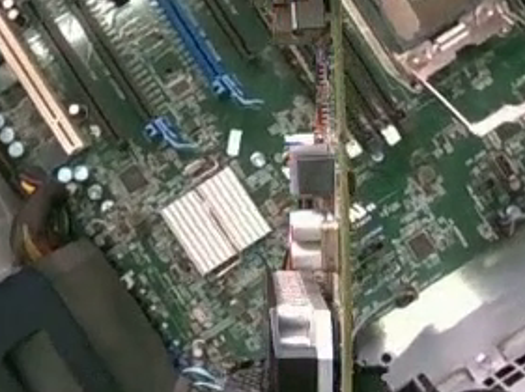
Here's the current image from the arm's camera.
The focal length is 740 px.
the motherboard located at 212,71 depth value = 38 centimetres
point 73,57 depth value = 39 centimetres
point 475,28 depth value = 38 centimetres
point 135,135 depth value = 39 centimetres
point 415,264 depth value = 40 centimetres
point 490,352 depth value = 42 centimetres
